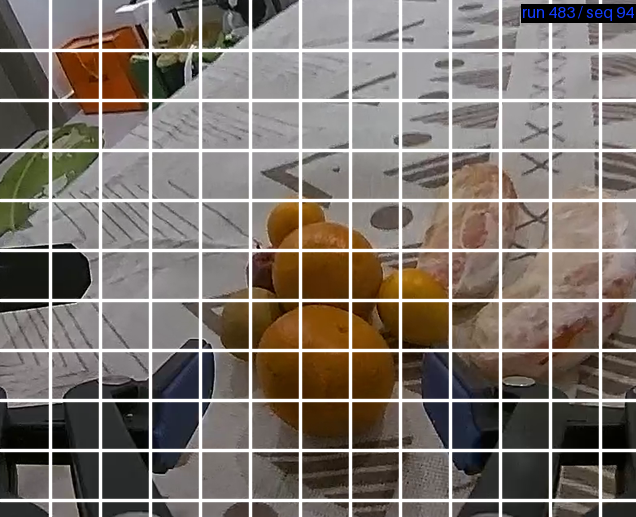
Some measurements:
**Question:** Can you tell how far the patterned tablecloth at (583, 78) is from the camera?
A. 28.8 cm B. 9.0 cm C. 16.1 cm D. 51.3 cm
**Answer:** A.

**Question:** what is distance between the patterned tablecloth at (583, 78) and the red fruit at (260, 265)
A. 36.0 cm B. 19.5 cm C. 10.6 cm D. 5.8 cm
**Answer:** B.

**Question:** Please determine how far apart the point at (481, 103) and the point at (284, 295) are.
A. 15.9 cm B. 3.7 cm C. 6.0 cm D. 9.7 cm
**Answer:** A.

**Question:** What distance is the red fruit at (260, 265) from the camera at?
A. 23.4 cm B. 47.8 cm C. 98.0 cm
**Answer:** A.

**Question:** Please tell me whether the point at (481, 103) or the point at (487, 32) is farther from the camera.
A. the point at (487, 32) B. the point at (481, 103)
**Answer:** A.

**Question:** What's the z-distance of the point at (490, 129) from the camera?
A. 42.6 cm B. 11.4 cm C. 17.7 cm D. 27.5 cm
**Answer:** D.

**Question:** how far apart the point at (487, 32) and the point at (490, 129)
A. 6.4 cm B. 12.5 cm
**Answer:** B.

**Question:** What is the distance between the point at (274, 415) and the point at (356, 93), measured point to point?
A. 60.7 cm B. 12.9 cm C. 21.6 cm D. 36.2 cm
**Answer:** C.

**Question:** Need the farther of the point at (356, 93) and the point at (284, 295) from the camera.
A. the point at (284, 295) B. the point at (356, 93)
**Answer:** B.

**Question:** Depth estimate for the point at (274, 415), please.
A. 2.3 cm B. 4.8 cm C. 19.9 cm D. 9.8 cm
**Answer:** C.

